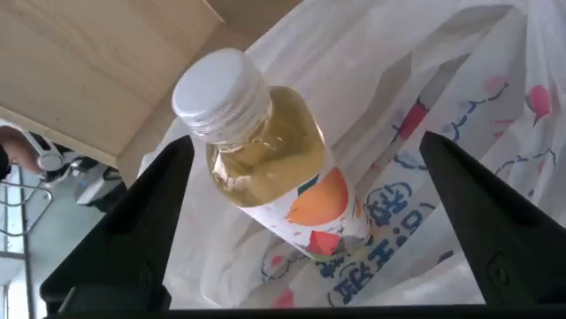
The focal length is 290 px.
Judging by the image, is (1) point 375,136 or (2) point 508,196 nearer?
(2) point 508,196

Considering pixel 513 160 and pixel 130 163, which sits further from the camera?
pixel 130 163

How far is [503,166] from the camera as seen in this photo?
7.95 inches

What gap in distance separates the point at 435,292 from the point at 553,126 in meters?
0.131

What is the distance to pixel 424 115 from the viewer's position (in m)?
0.254

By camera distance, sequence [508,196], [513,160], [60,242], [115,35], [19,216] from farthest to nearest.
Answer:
[19,216], [60,242], [115,35], [513,160], [508,196]

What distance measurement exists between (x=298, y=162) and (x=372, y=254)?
0.137 metres

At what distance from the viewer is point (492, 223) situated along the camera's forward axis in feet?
0.258

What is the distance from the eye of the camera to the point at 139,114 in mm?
533

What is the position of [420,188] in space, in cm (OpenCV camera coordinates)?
(10.9, 2.4, 23.0)

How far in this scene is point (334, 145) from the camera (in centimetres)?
27.6

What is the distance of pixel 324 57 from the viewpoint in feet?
0.738

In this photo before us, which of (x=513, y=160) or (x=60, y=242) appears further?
(x=60, y=242)

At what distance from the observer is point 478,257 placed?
0.086 m

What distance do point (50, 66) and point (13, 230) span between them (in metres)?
2.747

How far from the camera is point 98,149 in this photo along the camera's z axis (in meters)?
0.520

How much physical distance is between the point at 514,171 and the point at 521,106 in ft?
0.186

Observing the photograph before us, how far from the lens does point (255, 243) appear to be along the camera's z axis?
27.2 centimetres

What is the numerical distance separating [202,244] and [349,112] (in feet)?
0.606

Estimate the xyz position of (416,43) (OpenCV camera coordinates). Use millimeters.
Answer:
(120, -104, 262)

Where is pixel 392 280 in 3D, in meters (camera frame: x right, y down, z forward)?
(0.079, 0.090, 0.210)

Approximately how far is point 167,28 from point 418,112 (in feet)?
1.450

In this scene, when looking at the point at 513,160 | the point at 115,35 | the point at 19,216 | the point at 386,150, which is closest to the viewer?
the point at 513,160
